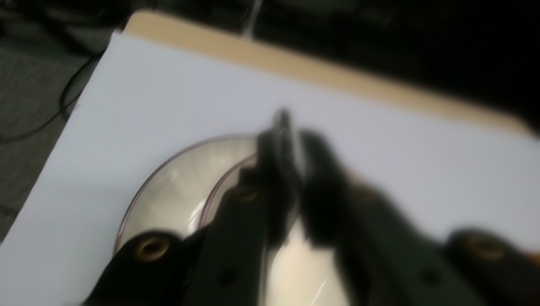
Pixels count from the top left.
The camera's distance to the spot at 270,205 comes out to 8 centimetres.
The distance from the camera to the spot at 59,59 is 106 centimetres.
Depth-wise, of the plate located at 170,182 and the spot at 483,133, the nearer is the plate located at 170,182.
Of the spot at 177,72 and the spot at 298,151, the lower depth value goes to the spot at 298,151.
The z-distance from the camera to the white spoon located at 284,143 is 9 centimetres.
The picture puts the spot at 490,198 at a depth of 34 centimetres.
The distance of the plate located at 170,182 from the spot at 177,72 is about 15 centimetres.
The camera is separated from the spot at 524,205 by 36 centimetres.
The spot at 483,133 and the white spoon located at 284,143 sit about 48 centimetres from each other.
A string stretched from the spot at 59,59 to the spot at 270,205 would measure 133 centimetres.
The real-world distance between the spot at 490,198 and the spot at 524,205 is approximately 6 centimetres.
